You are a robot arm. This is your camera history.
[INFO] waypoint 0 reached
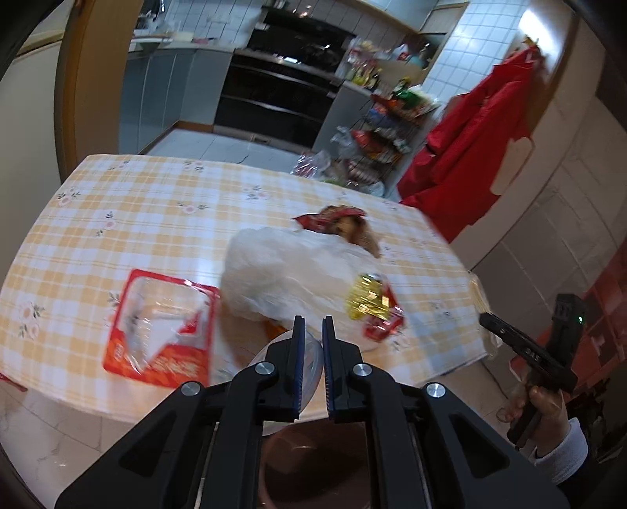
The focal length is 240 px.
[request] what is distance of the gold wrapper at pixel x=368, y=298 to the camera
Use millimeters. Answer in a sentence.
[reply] That's 293 millimeters.
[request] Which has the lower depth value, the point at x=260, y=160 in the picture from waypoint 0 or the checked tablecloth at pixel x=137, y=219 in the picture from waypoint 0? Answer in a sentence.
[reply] That's the checked tablecloth at pixel x=137, y=219 in the picture from waypoint 0.
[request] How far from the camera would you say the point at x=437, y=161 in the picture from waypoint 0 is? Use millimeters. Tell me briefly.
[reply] 745 millimeters.
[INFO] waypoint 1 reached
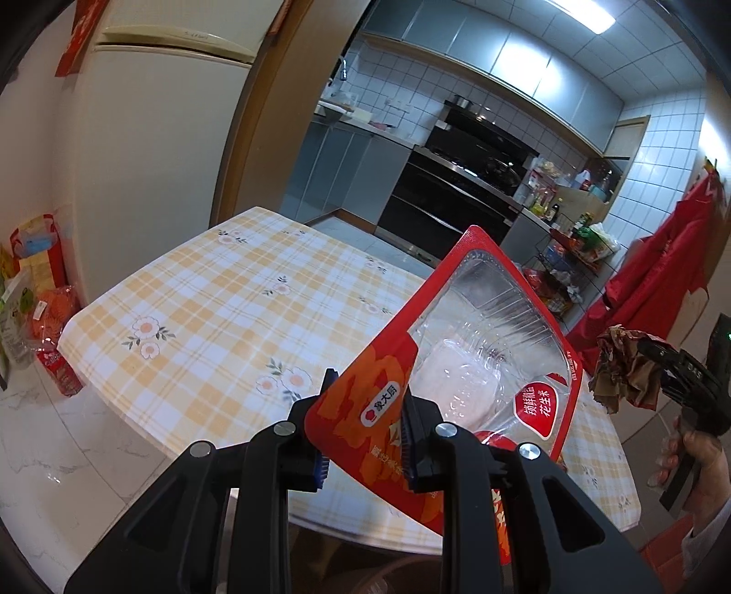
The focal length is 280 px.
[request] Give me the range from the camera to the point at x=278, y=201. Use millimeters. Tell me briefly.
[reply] 1037 millimeters.
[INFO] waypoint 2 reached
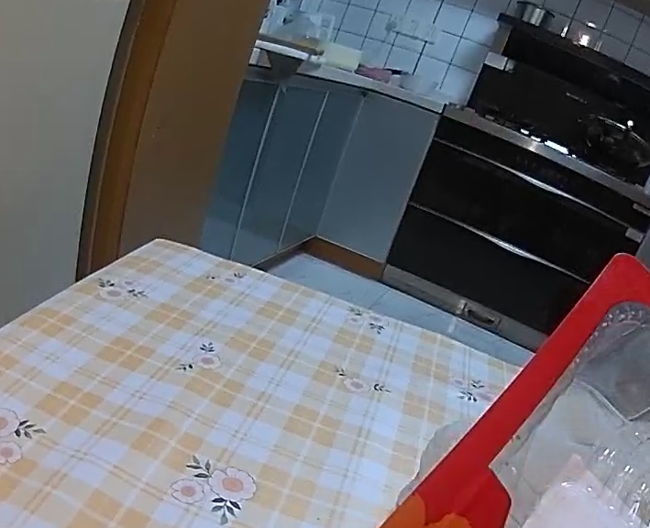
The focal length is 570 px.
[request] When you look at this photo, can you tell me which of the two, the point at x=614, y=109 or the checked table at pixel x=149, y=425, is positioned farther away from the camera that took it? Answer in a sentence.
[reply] The point at x=614, y=109 is the farther one.
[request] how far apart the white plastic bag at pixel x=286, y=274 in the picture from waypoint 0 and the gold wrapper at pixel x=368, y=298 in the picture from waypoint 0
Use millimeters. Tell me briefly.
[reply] Close to 107 millimeters.
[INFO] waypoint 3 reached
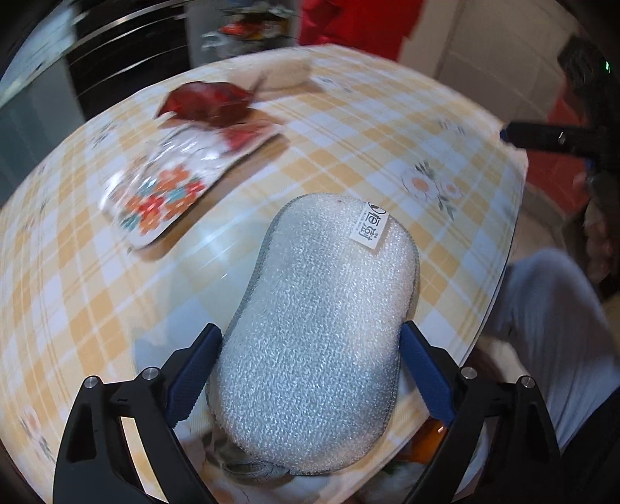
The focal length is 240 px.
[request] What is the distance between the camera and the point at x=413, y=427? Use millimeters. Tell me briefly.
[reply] Maybe 98 millimeters.
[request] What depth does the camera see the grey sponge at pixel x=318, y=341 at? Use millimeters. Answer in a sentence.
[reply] The depth is 98 millimeters.
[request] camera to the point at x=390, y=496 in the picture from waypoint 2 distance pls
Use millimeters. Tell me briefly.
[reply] Roughly 451 millimeters.
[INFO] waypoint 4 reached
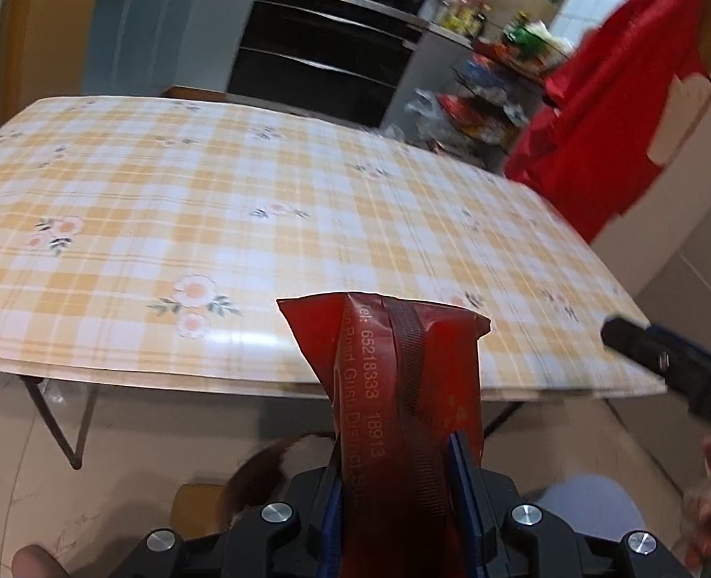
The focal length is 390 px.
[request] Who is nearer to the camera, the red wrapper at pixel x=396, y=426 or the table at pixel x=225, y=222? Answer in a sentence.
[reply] It looks like the red wrapper is nearer.
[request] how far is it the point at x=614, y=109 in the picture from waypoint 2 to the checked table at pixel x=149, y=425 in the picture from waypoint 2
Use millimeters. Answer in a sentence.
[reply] They're about 2433 millimeters apart.
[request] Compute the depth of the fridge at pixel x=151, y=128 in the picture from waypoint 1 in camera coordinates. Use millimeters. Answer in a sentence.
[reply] It's about 388 millimeters away.
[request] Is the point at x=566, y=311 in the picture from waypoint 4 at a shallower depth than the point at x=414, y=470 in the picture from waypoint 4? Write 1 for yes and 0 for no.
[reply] 0
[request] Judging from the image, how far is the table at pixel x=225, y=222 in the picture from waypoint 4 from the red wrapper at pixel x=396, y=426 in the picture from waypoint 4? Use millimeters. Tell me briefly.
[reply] Close to 340 millimeters.
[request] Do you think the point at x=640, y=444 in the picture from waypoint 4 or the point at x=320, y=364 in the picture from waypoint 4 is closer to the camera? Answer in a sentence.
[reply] The point at x=320, y=364 in the picture from waypoint 4 sits closer.
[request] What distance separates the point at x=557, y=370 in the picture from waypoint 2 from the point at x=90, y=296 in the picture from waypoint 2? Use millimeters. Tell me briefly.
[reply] ~619 millimeters
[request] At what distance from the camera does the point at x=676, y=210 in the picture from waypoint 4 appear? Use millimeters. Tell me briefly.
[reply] Estimated at 860 millimeters.
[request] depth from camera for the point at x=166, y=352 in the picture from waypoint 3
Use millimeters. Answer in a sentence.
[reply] That's 106 millimeters.
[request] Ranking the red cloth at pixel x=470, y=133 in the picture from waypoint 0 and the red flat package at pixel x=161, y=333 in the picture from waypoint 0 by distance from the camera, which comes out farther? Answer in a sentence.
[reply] The red cloth sits farther back.
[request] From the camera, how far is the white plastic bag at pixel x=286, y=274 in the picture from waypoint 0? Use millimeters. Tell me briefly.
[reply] About 267 millimeters.
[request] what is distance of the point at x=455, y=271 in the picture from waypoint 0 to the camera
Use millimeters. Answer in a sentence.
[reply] The camera is 671 millimeters from the point at x=455, y=271 in the picture from waypoint 0.
